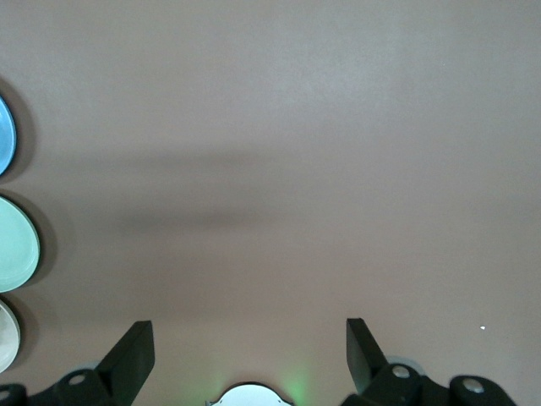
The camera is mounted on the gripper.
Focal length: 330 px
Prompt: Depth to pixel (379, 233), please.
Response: ~59.9 centimeters

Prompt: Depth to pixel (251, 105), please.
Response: ~53.5 centimeters

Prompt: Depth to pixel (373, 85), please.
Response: ~52.7 centimeters

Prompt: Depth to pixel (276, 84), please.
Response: ~52.6 centimeters

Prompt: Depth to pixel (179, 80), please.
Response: ~52.4 centimeters

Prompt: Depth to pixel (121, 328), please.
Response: ~65.3 centimeters

